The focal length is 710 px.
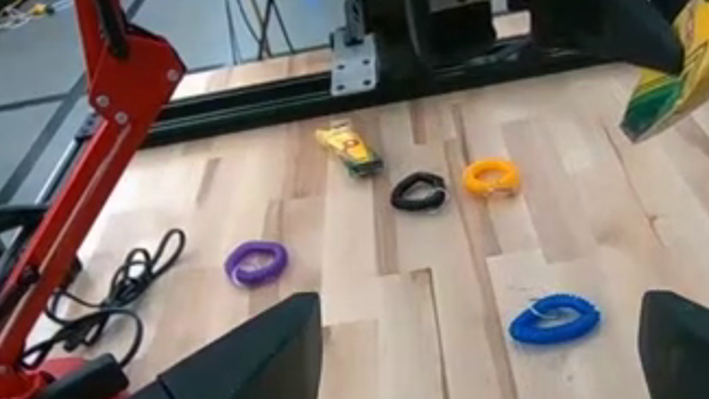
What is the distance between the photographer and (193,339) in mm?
549

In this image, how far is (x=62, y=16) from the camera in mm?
4515

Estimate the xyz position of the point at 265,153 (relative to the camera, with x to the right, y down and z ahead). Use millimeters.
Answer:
(-92, -48, 754)

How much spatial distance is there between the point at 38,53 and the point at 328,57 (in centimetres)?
363.1

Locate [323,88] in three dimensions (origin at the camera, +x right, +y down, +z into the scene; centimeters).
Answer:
(-3.3, -12.8, 82.1)

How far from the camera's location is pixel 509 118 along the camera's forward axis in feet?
2.33

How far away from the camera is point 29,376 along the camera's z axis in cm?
47.1

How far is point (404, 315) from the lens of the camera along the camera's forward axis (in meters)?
0.52

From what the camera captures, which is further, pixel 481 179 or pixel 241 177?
pixel 241 177

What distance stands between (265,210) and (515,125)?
0.853 ft

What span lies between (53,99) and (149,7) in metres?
0.86

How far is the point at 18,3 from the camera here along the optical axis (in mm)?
4680

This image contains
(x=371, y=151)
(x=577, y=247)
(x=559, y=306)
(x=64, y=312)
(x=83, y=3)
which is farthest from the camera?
(x=371, y=151)

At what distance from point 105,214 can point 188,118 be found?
0.16m

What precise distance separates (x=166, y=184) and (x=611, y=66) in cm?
49.1

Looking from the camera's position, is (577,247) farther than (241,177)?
No

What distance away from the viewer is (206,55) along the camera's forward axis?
3.29 metres

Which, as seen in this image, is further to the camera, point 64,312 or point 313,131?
point 313,131

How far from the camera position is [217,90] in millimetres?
865

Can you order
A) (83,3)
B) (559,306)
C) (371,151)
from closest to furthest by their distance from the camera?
(83,3) → (559,306) → (371,151)

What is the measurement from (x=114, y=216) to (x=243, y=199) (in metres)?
0.13

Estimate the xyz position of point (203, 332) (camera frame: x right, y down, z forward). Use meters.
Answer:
(-0.113, 0.102, 0.553)

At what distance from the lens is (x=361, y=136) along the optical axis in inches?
29.23
